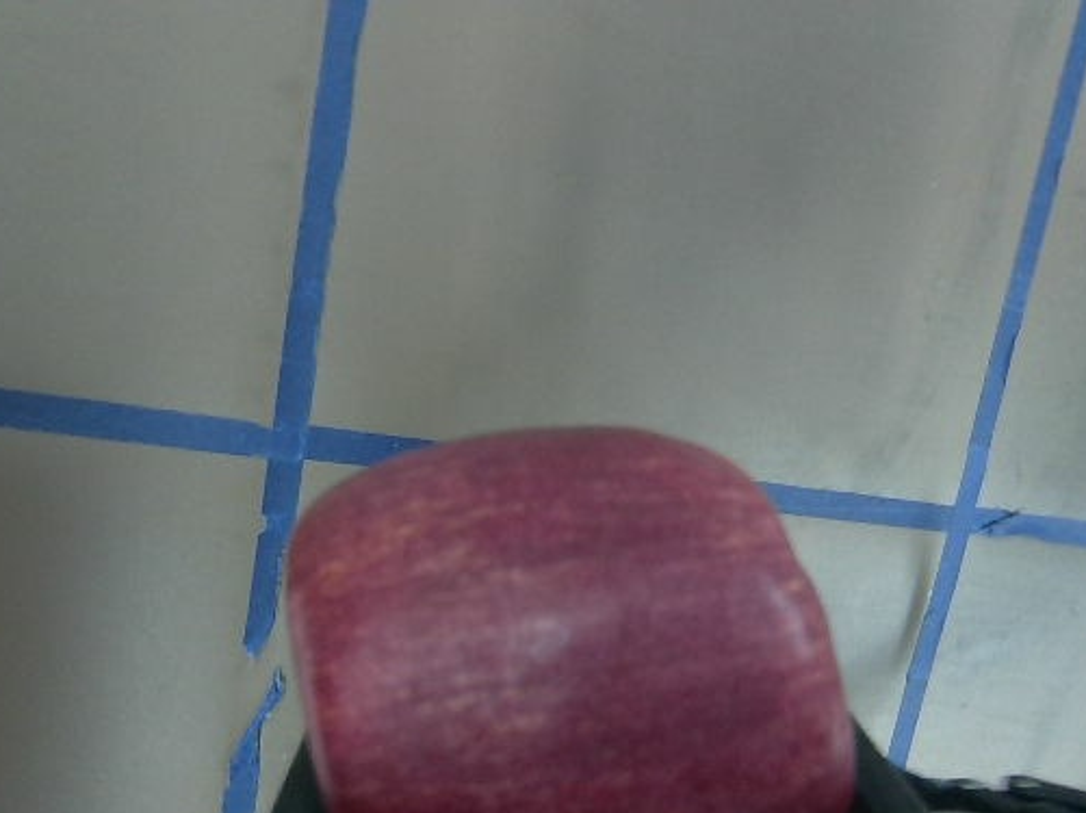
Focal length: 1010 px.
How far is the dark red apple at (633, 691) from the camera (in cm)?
12.8
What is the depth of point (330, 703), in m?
0.12
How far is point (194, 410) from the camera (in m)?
0.27
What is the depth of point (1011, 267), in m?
0.35
